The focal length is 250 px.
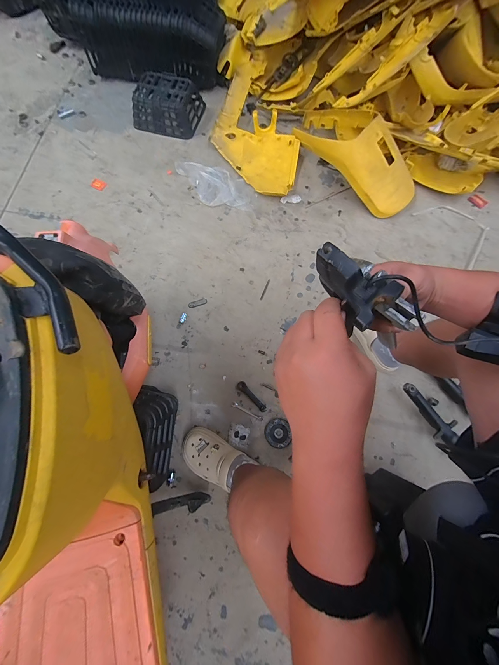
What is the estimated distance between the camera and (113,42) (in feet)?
3.899

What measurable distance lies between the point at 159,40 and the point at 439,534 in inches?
77.23

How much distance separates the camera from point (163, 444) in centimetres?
68.3

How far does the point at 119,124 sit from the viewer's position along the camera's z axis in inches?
48.11

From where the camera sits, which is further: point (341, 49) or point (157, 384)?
point (341, 49)

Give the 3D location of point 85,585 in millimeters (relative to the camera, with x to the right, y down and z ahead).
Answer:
(-305, 470, 456)

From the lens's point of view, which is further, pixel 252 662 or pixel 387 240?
pixel 387 240

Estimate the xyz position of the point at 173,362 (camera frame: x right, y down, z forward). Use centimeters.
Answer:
(-26.8, 10.4, 86.2)

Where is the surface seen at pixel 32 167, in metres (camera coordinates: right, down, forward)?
(-1.017, -0.773, 1.152)

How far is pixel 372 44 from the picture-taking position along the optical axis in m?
1.018

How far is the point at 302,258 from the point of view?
0.992m

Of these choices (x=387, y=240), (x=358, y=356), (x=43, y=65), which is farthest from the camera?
(x=43, y=65)

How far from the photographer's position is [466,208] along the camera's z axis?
1.068 meters

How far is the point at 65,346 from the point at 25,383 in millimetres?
51

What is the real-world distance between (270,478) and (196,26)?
1728mm

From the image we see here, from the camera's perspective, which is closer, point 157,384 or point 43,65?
point 157,384

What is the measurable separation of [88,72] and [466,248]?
82.77 inches

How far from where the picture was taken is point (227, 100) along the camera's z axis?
1.225 m

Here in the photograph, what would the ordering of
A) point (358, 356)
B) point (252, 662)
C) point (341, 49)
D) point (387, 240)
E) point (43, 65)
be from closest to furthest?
point (358, 356), point (252, 662), point (387, 240), point (341, 49), point (43, 65)

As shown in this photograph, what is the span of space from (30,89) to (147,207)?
107.5 cm

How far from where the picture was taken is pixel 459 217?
1052mm

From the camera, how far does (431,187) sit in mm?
1082

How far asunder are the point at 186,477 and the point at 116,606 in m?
0.320
